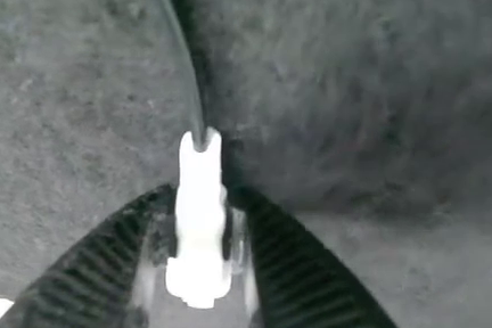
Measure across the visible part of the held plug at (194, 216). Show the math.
True size ≈ 1.2 cm
Edge pixels: (174, 214), (226, 220)
Size in the image = sqrt((226 - 174)^2 + (220 - 214)^2) = 52 px
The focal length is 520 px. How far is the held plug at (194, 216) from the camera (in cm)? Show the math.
Depth = focal length * true size / size in the image = 520 * 1.2 / 52 = 12.0 cm
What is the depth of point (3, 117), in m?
0.12
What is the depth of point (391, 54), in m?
0.08
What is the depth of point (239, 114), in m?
0.10
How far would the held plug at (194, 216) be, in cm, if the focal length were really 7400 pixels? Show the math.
Depth = focal length * true size / size in the image = 7400 * 1.2 / 52 = 170.8 cm
